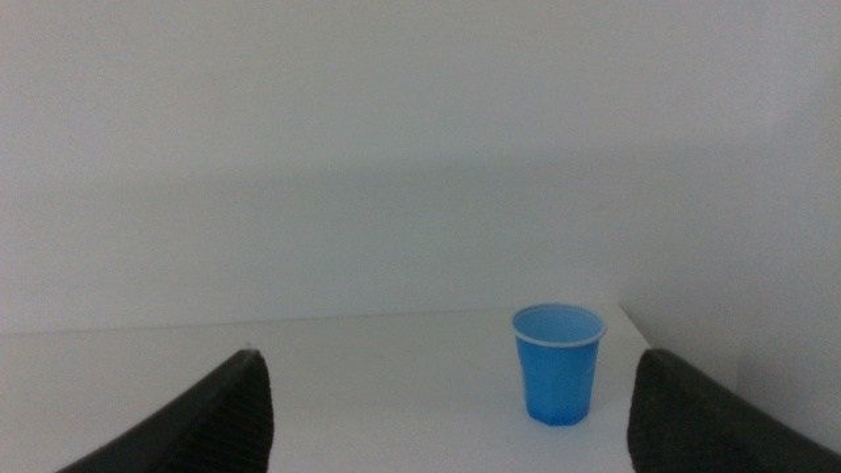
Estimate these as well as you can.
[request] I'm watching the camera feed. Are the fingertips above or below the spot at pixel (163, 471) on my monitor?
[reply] above
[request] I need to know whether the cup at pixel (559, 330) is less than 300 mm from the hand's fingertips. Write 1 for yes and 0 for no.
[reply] 0
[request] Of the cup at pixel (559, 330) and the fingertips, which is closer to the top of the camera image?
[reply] the cup at pixel (559, 330)
